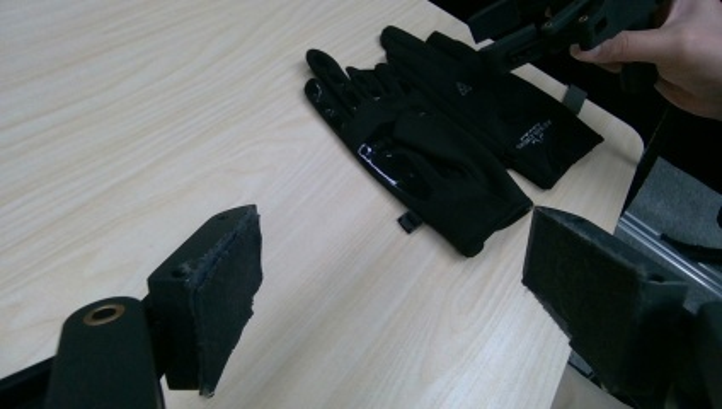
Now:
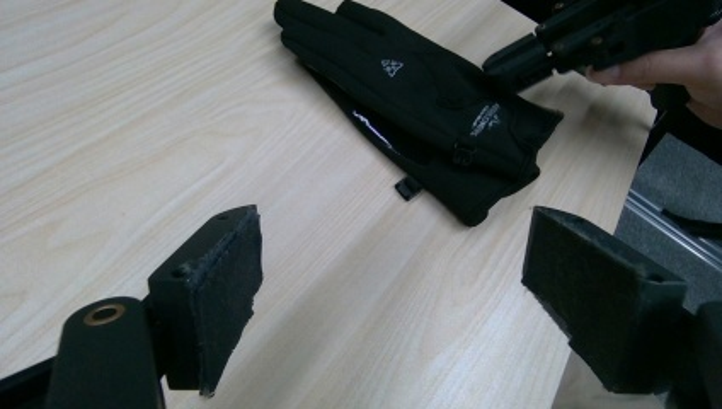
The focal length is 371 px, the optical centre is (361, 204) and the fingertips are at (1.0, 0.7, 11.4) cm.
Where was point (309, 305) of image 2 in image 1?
[318, 332]
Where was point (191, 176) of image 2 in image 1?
[212, 210]
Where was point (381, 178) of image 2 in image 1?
[384, 213]
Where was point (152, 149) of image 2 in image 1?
[176, 185]
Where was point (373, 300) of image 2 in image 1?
[377, 328]
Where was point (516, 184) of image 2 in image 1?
[509, 218]
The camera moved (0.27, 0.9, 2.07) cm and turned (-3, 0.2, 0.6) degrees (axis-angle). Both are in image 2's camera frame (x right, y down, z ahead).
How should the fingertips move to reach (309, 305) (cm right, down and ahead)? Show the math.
In image 1: (318, 332)
Lens distortion: small
With the camera's turn undone = (318, 332) rotated by (3, -0.2, -0.6) degrees = (319, 311)
Disparity in x = 319 − 309 = 10 px
Pixels from centre = 319 − 361 = -42 px
Depth = (focal length × move right − pixels from centre × move ahead) / disparity = (371 × 0.27 − (-42) × 2.07) / 10 = (100.17 − (-86.94)) / 10 = 187.11 / 10 = 18.7 cm
Right of the camera = (x − centre x) × depth / focal length = (309 − 361) × 18.7 / 371 = -2.6 cm
Down from the camera = (y − centre y) × depth / focal length = (305 − 204) × 18.7 / 371 = 5.1 cm
Offset = (right, down, depth) − fingertips = (-2.6, 5.1, 18.7) − (1.0, 0.7, 11.4) = (-3.6, 4.4, 7.3) cm
Would the fingertips close on that exact spot? no
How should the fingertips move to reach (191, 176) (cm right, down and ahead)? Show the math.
In image 1: (212, 210)
Lens distortion: small
With the camera's turn undone = (212, 210) rotated by (3, -0.2, -0.6) degrees = (210, 192)
Disparity in x = 210 − 191 = 19 px
Pixels from centre = 210 − 361 = -151 px
Depth = (focal length × move right − pixels from centre × move ahead) / disparity = (371 × 0.27 − (-151) × 2.07) / 19 = (100.17 − (-312.57)) / 19 = 412.74 / 19 = 21.7 cm
Right of the camera = (x − centre x) × depth / focal length = (191 − 361) × 21.7 / 371 = -9.9 cm
Down from the camera = (y − centre y) × depth / focal length = (176 − 204) × 21.7 / 371 = -1.6 cm
Offset = (right, down, depth) − fingertips = (-9.9, -1.6, 21.7) − (1.0, 0.7, 11.4) = (-10.9, -2.3, 10.3) cm
Would the fingertips close on that exact spot? no
